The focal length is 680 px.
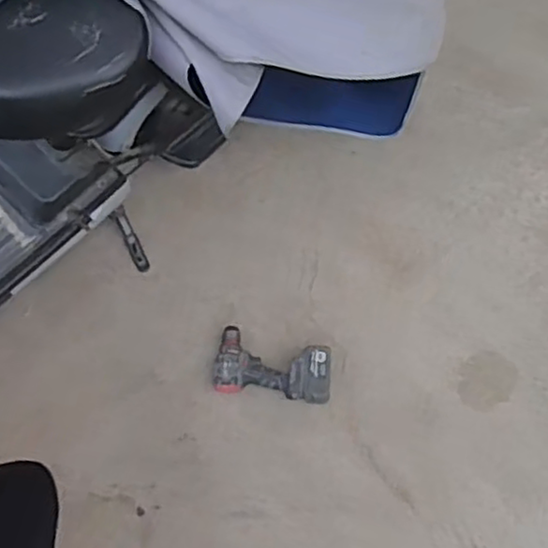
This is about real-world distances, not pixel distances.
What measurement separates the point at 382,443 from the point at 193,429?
1.254ft

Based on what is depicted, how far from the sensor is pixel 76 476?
137.5 cm

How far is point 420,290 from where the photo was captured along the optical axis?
1469 mm

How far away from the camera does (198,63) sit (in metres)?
1.03

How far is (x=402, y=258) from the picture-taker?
1509 millimetres

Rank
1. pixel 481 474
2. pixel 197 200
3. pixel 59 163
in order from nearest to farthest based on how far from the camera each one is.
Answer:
1. pixel 59 163
2. pixel 481 474
3. pixel 197 200

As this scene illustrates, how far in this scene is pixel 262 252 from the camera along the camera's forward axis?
5.011ft

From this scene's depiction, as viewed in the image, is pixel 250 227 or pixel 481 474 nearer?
pixel 481 474

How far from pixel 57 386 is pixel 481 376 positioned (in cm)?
88.9

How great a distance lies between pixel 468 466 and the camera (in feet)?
4.50

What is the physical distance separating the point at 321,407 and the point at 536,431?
0.44 meters

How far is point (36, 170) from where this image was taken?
121.7cm

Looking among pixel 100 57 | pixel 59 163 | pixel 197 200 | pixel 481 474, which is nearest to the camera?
pixel 100 57

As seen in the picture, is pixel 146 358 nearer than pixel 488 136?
Yes

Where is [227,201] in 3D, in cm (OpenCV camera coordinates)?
(-10.6, -16.7, 154.8)

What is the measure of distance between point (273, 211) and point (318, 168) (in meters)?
0.16

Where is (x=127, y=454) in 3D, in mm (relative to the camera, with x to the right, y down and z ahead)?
(-295, 364, 1390)

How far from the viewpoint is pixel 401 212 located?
5.111 feet

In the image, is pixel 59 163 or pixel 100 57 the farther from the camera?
pixel 59 163

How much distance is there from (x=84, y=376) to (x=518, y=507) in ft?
3.02

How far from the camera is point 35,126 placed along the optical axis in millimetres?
1013

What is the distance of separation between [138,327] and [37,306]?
0.22 m

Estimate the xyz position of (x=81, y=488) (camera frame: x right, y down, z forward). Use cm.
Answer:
(-38.1, 42.3, 136.3)
